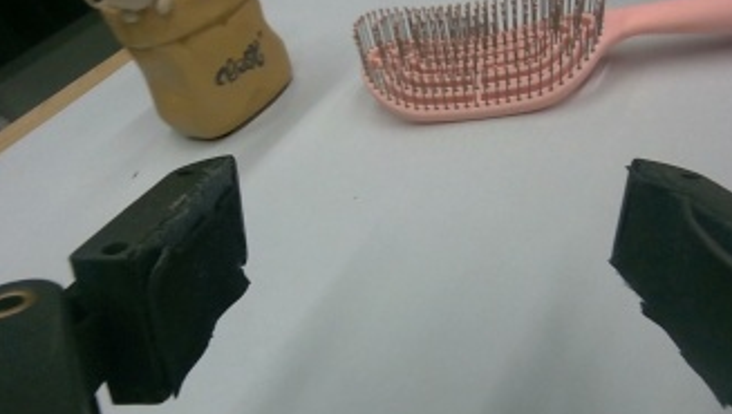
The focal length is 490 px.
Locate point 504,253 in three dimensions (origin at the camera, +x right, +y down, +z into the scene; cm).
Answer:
(5.1, 1.7, 17.6)

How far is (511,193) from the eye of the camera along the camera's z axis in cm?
19.4

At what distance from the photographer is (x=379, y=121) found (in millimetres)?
254

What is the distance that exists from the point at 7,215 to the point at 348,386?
0.830ft

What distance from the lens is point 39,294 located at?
7.1cm

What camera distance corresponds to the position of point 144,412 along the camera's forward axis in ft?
0.57

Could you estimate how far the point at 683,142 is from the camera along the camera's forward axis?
0.19m

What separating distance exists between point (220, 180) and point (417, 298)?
0.325 feet

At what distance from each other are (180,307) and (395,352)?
98mm

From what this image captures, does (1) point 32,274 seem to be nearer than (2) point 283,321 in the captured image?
No

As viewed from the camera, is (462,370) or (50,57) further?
(50,57)

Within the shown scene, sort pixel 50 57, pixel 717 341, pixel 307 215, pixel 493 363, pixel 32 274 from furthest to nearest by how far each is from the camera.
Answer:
pixel 50 57
pixel 32 274
pixel 307 215
pixel 493 363
pixel 717 341

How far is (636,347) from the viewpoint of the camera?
13.9 centimetres

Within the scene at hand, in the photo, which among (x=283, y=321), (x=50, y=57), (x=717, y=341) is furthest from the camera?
(x=50, y=57)

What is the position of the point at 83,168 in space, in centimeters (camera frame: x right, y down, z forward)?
(-17.4, -2.4, 31.2)

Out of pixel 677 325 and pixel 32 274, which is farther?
pixel 32 274

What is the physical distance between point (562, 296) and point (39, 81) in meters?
1.79

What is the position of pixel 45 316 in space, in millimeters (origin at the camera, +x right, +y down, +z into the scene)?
(-42, 14, 66)

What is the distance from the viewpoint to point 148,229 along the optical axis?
7.7cm

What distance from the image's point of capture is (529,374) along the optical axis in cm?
14.4

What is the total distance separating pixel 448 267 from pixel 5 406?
0.471 feet

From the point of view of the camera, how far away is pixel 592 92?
22.1 cm

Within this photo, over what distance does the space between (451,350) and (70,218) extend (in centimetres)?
22.7
